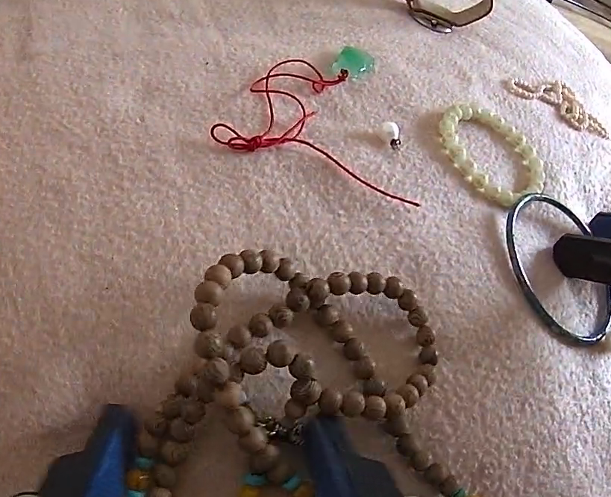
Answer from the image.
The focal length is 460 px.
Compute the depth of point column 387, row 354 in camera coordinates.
About 136 millimeters.
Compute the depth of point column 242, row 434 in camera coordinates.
About 107 millimeters.
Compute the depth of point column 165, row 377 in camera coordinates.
About 115 millimeters.
